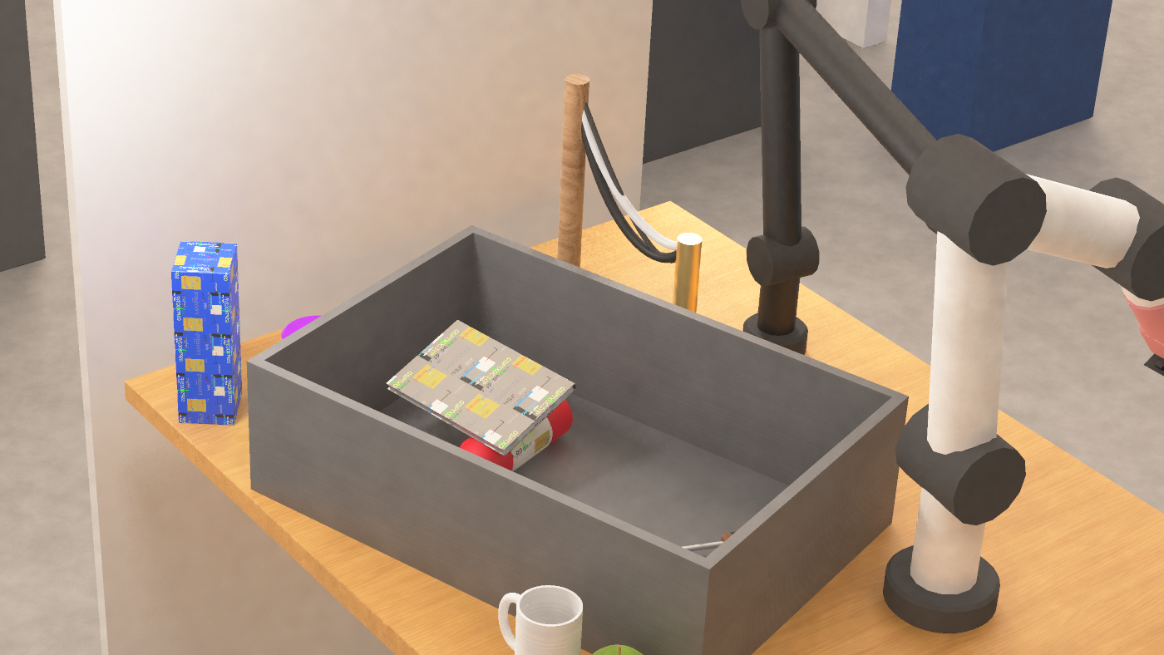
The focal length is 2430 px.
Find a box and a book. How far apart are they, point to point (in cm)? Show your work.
Box: pixel (207, 332), depth ≈ 277.5 cm
Book: pixel (480, 387), depth ≈ 276.6 cm
Offset across the image ≈ 31.9 cm
Depth offset = 277.5 - 276.6 = 0.9 cm
Straight-line distance = sqrt(offset across the image^2 + depth offset^2) = sqrt(31.9^2 + 0.9^2) = 31.9 cm
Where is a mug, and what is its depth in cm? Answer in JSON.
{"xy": [544, 621], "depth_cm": 245.6}
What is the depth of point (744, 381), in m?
2.755
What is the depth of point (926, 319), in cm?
446.6
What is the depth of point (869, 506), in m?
2.655
